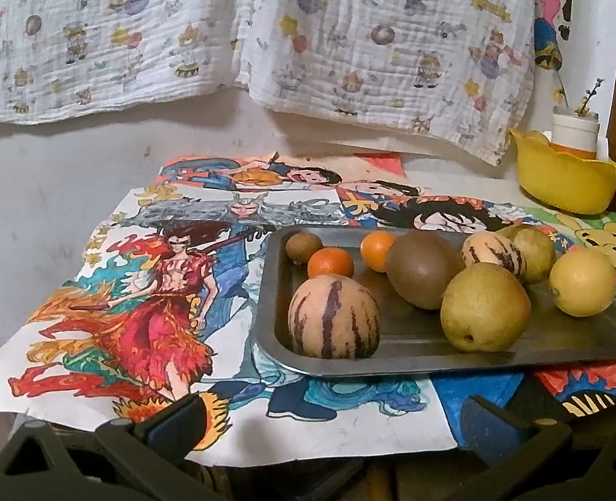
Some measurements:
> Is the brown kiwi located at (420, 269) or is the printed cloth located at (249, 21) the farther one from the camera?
printed cloth
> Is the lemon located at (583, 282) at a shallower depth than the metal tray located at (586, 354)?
no
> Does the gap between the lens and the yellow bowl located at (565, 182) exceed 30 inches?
no
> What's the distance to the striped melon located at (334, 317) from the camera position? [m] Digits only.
0.20
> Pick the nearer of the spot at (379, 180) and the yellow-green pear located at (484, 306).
yellow-green pear located at (484, 306)
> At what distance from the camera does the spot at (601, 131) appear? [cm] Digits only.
58
